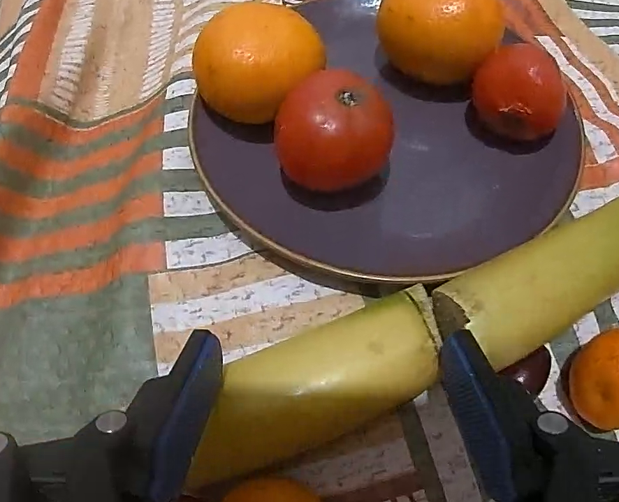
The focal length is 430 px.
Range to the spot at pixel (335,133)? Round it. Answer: 15 cm
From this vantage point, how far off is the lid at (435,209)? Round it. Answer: I don't see the lid anywhere in the frame.
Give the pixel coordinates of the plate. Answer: (474,225)
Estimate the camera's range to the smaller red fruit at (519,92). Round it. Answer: 16 cm
